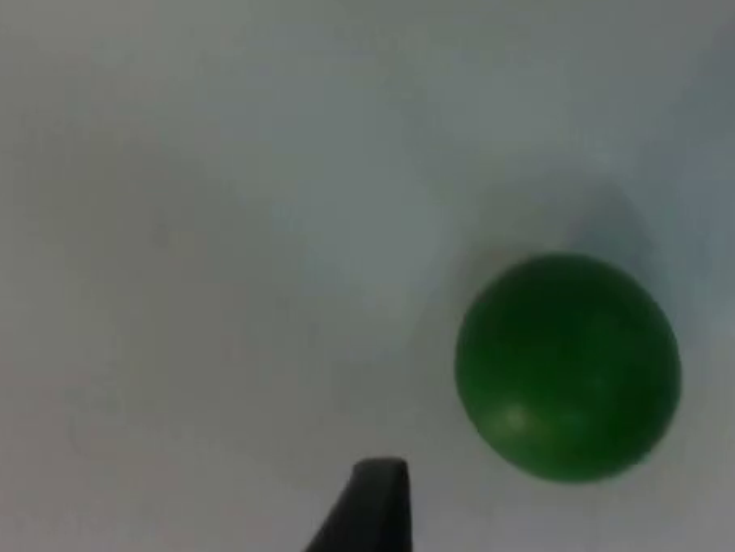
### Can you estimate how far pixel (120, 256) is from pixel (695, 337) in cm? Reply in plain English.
~13.0 centimeters

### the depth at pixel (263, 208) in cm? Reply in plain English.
Around 22.8 centimeters.

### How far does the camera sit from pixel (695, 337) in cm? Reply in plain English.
Somewhere near 21.6 centimeters.

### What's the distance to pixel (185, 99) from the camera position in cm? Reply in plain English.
The depth is 23.0 centimeters.

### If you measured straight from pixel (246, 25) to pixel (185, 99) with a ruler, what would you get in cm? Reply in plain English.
2.2 centimeters

